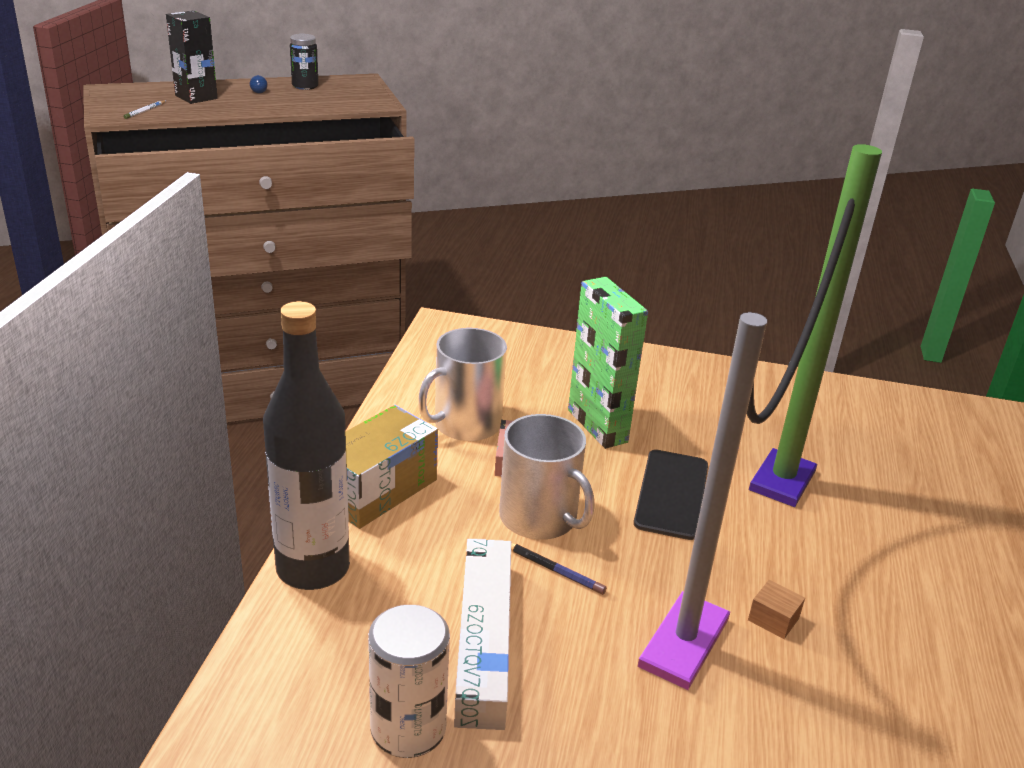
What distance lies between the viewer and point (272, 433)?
95.0cm

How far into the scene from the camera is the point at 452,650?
989mm

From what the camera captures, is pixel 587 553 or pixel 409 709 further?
pixel 587 553

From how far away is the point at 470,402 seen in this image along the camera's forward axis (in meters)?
1.244

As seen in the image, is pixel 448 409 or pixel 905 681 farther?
pixel 448 409

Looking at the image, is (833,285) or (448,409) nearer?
(833,285)

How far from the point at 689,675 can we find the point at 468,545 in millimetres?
253

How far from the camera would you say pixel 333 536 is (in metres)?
1.021

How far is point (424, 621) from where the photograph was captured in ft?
2.798

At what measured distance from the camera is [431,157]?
3938mm

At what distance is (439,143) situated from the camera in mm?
3918

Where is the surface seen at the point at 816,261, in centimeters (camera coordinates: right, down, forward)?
(114.1, -45.9, 388.2)

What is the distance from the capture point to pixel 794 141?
4.452m

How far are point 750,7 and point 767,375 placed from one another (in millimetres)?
3033

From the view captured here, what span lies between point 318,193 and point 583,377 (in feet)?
4.193

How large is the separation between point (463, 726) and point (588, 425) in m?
0.483

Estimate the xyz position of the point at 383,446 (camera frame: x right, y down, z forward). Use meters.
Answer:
(-0.140, 0.068, 1.131)
